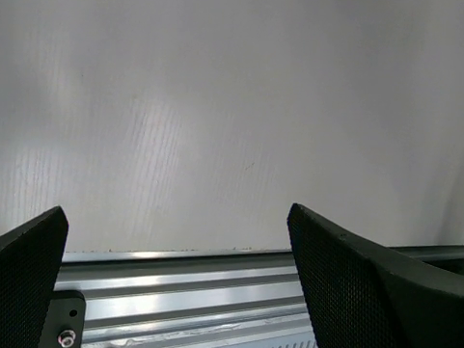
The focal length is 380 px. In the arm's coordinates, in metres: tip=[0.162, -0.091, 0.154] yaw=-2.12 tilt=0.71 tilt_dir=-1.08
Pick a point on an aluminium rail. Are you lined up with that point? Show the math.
Aluminium rail: at (187, 298)
Going straight down, the gripper lands at: (98, 139)
Offset right in the picture ≈ 0.075 m
Offset up in the picture ≈ -0.161 m
Picture right, in the arm's axes = (cos(yaw), sin(yaw)) = (cos(-2.12), sin(-2.12)) = (-0.522, -0.853)
Picture up, in the arm's axes = (-sin(yaw), cos(yaw)) = (0.853, -0.522)
Move = offset right × picture right + offset up × picture up = 0.075 × (-0.522, -0.853) + (-0.161) × (0.853, -0.522) = (-0.176, 0.020) m
Goal = tip + move = (0.162, -0.091) + (-0.176, 0.020) = (-0.014, -0.071) m
Distance to move = √((-0.176)² + 0.020²) = 0.177 m
Lined up (within 0.02 m)? 0.177 ≥ 0.02, so no
